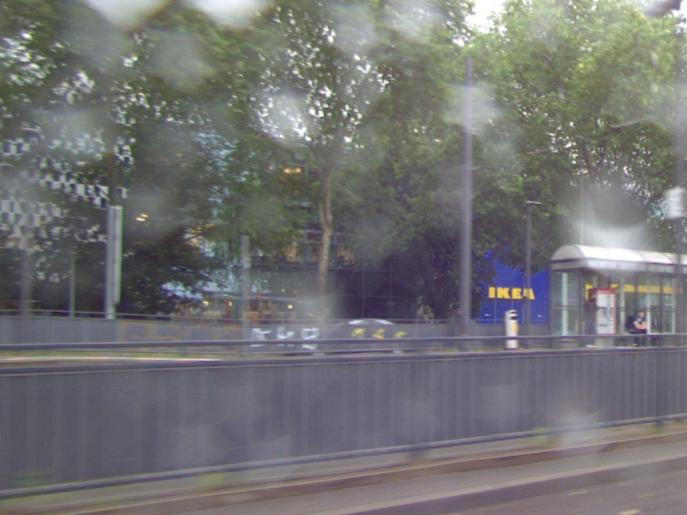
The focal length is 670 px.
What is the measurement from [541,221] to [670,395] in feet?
102

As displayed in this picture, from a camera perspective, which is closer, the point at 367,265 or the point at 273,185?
the point at 273,185

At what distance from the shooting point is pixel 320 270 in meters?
30.9

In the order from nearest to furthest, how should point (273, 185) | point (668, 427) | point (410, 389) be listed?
point (410, 389)
point (668, 427)
point (273, 185)

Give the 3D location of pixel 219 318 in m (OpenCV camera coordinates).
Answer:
(-3.02, 1.47, 17.45)

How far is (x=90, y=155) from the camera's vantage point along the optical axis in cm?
4388

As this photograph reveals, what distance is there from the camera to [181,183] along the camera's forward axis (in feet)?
134

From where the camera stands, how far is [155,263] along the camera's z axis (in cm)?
3792

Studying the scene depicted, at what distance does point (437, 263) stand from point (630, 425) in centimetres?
4484

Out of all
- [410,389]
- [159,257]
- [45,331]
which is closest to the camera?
[410,389]

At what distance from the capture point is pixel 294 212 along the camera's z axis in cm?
2907

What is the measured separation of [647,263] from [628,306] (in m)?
2.36

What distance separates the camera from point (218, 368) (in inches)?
561

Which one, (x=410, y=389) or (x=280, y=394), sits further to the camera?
(x=410, y=389)

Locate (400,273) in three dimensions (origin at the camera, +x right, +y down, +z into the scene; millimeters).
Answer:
(4438, 1192, 51868)

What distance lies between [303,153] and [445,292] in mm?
16734

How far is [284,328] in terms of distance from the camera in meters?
18.2

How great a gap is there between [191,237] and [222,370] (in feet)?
87.1

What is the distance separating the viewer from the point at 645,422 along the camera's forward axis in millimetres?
6248

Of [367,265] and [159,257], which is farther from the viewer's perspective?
[367,265]

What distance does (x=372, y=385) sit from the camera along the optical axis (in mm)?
5102

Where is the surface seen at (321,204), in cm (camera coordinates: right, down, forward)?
(-90, -234, 3170)

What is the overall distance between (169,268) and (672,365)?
33796 mm
